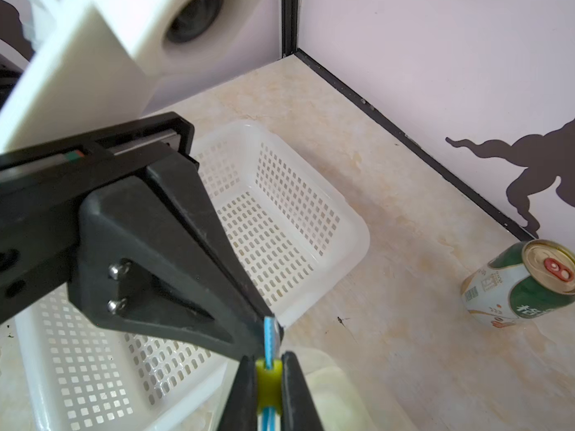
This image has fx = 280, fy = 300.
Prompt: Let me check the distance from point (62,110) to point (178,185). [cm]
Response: 4.1 centimetres

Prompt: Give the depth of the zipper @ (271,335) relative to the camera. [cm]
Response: 9.6 centimetres

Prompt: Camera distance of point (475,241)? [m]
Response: 0.432 metres

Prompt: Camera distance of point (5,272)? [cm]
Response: 7.0 centimetres

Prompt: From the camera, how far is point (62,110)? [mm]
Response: 79 millimetres

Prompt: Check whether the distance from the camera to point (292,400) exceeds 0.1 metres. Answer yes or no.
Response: no

